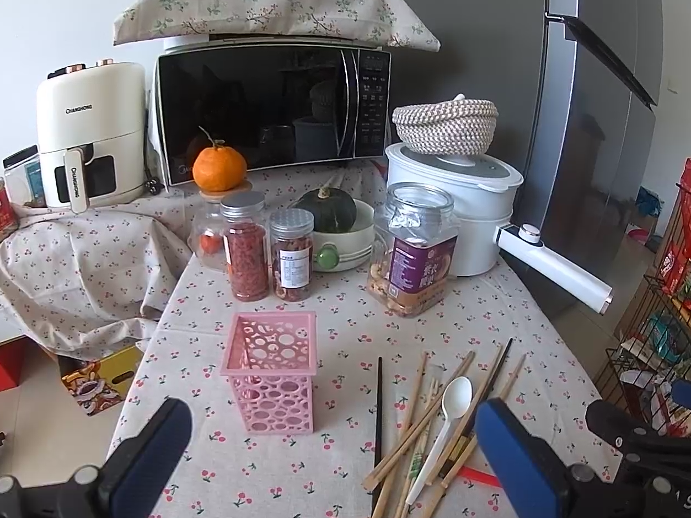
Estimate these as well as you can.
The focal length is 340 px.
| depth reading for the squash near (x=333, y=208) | 50 centimetres |
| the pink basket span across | 7 centimetres |
